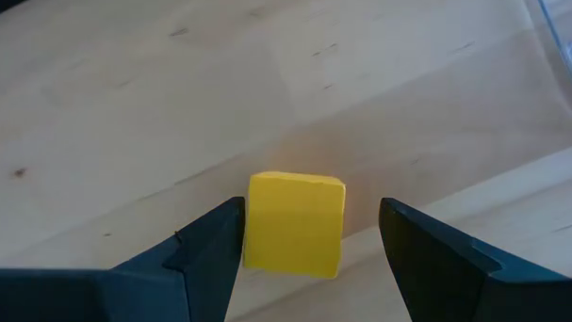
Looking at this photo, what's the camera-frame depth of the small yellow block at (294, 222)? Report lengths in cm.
Around 10.1 cm.

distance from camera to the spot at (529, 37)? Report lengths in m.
About 0.127 m.

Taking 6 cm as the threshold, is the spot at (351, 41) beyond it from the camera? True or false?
true

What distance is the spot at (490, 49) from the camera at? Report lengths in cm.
It's 12.7 cm away.

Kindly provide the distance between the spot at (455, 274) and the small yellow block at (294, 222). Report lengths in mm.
Just about 50 mm.

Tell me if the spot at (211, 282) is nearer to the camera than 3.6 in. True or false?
true

